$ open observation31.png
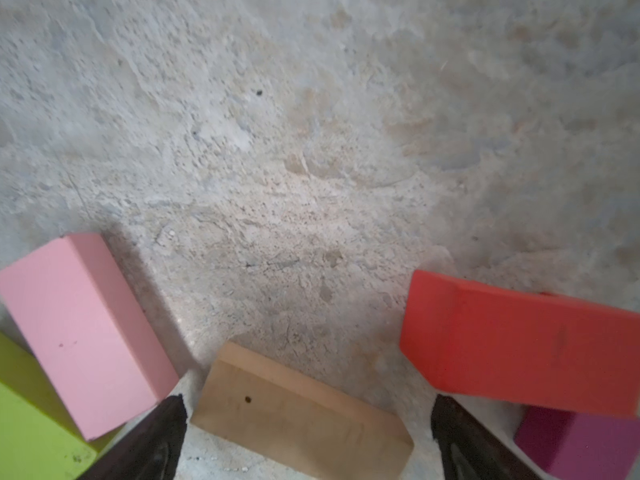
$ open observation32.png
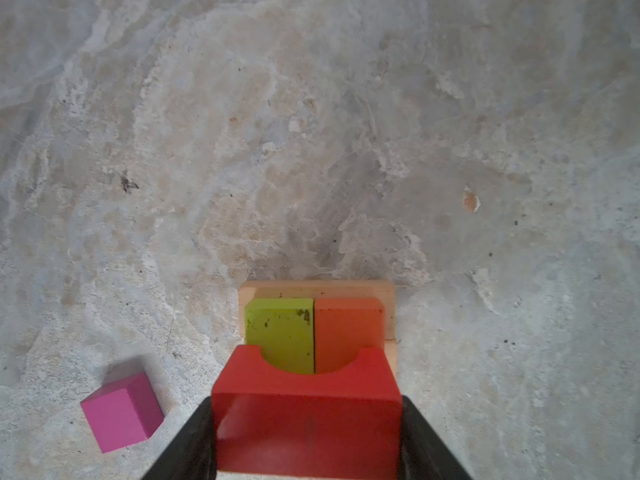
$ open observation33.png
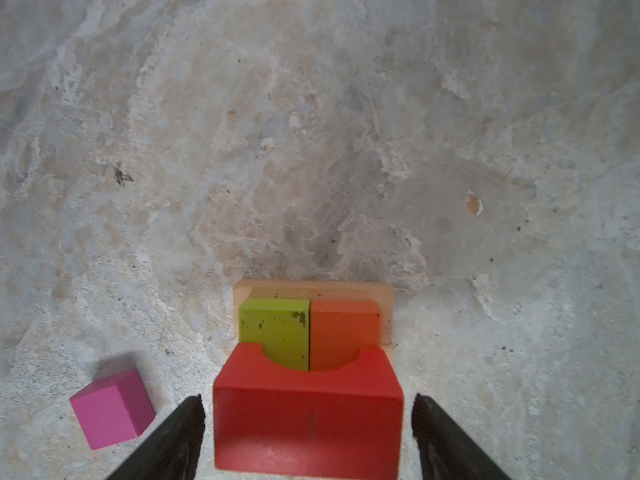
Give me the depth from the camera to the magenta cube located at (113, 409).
The depth is 130mm.
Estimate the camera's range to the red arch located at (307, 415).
Around 80mm.
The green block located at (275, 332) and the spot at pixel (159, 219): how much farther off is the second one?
Around 27mm, I think.
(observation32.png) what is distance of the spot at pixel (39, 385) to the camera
Depth: 148mm.
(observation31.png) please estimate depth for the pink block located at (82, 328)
Depth: 81mm.
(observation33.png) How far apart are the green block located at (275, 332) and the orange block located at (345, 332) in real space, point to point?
Best guess: 29mm.
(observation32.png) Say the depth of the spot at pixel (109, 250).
Somewhere near 142mm.
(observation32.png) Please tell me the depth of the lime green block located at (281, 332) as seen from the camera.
113mm or so.
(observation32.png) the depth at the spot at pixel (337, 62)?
It's roughly 135mm from the lens.
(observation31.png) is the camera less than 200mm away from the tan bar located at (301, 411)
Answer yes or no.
yes
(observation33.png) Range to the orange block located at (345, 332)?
Maybe 110mm.
